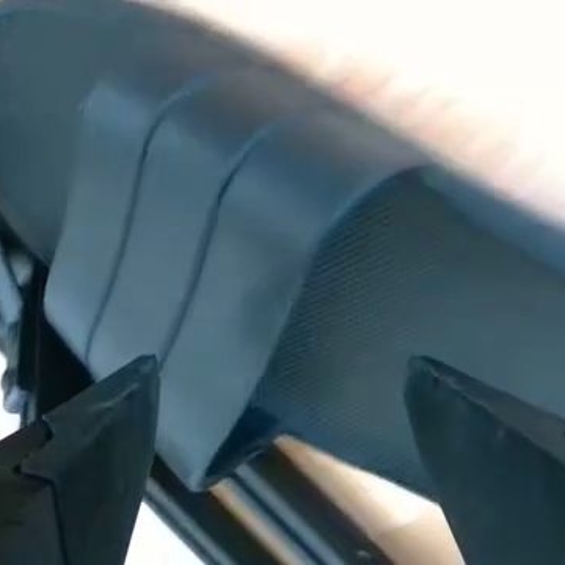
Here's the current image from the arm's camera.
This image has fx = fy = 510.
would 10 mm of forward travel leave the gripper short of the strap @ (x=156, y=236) yes
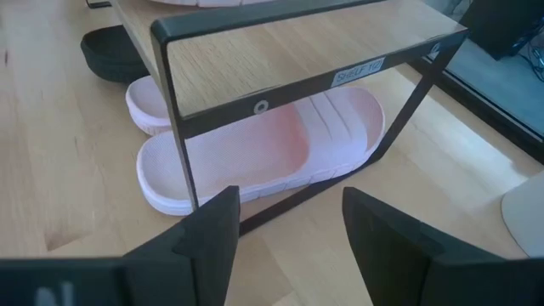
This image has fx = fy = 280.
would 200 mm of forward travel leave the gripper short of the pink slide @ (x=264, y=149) no
